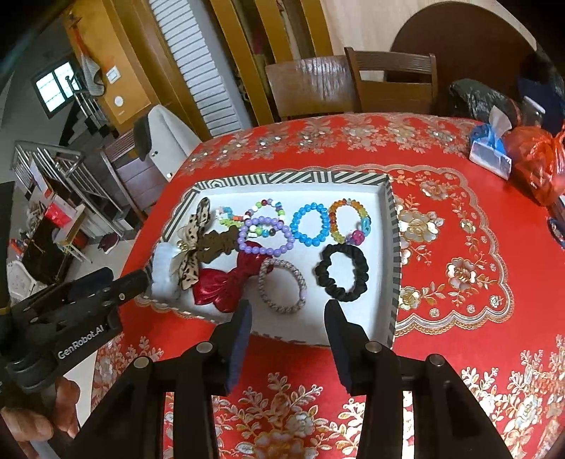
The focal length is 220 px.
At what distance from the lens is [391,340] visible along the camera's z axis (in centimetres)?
15.6

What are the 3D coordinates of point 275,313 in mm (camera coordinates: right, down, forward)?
(-10, 68, 233)

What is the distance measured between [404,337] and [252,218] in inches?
10.20

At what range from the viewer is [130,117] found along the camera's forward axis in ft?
2.548

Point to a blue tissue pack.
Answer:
(491, 148)

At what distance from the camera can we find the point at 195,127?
0.937 meters

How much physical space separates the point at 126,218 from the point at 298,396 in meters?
2.253

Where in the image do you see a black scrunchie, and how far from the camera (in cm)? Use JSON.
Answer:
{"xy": [340, 272], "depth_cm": 24.1}

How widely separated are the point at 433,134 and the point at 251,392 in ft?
1.922

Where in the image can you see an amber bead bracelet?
(348, 220)

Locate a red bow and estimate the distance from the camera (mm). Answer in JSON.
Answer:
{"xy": [229, 282], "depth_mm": 244}

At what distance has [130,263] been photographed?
1.162 ft

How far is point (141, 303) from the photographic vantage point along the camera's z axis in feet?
0.955

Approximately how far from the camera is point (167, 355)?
0.232 meters

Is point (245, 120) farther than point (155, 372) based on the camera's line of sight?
Yes

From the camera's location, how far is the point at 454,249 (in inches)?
8.56

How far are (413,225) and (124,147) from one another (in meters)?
1.068

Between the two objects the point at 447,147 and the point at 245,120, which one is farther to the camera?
the point at 245,120

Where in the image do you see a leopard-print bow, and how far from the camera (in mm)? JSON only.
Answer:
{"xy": [192, 243], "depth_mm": 291}

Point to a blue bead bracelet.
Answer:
(310, 224)

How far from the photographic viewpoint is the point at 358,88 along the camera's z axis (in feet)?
2.058

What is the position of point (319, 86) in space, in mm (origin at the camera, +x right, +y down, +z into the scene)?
(145, -684, 712)

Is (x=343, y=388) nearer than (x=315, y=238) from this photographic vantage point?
Yes
